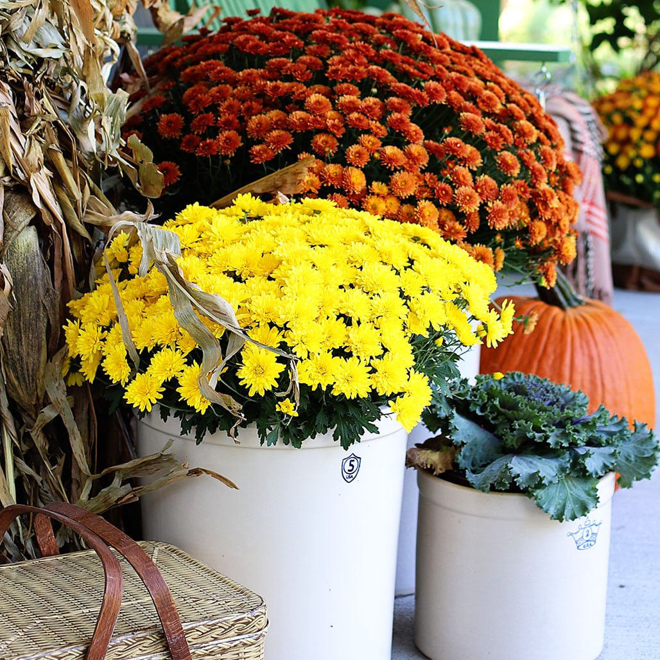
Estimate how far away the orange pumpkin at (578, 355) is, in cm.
367.8
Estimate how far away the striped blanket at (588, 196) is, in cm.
430.9
